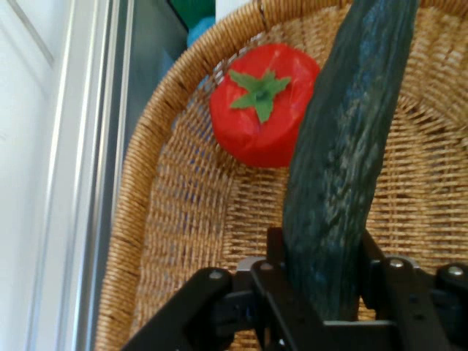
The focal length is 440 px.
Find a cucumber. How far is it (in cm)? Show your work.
Location: (335, 168)
Opposite edges: (296, 145), (382, 162)
Span in the image = √((382 - 296)² + (162 - 145)²) = 88 px
Real span ≈ 2.9 cm
Distance = focal length × real span / span in the image = 440 × 2.9 / 88 = 14.5 cm
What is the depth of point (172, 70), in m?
0.281
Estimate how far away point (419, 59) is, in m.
0.289
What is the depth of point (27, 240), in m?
0.376
